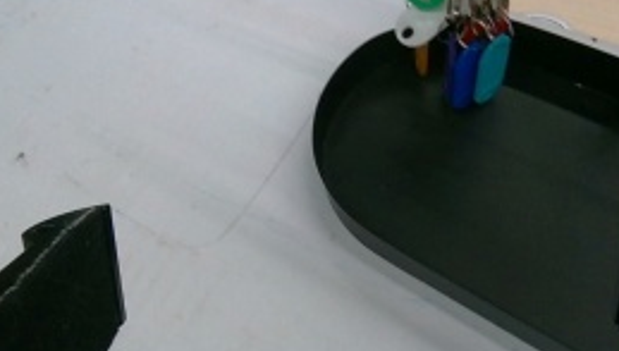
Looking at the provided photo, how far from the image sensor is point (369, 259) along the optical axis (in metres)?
0.280

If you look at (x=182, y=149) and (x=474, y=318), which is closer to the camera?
(x=474, y=318)

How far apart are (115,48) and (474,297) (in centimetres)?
30.7

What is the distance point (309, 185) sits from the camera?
0.307 m

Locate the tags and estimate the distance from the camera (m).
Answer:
(455,25), 0.270 m

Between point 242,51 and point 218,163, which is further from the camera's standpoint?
point 242,51

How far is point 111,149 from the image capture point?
34.6cm

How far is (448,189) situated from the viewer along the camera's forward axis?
29.1 cm

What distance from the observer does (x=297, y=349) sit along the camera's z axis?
0.861 ft

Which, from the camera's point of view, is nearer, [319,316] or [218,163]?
[319,316]

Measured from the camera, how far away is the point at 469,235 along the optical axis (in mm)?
276

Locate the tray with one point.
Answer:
[522, 228]

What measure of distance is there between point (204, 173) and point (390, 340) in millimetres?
151

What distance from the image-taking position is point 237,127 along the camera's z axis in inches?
13.20

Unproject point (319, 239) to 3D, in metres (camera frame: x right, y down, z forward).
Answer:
(0.005, 0.036, 0.290)

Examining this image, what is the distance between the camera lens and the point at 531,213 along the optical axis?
276mm

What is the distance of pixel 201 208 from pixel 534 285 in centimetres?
18.9

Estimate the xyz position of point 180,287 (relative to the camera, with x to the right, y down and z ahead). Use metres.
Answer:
(-0.073, 0.063, 0.290)

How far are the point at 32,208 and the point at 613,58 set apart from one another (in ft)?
1.168
